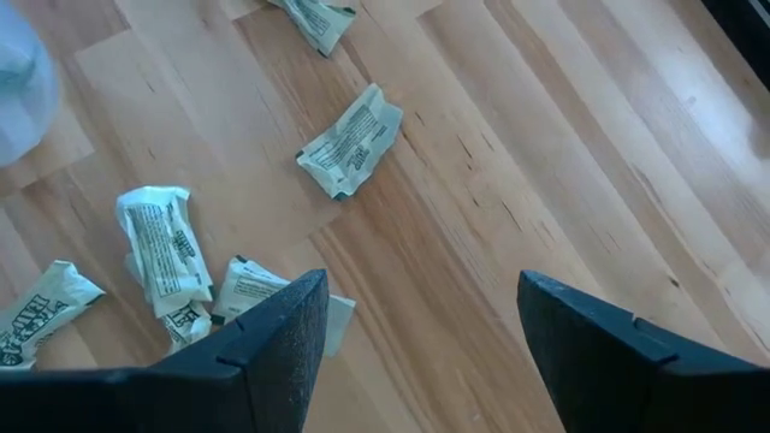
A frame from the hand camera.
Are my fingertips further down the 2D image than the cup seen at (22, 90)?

yes

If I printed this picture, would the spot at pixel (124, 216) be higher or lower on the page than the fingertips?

higher

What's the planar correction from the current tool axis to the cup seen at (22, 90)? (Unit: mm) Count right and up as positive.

[-181, 48]

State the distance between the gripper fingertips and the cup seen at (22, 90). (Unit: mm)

209

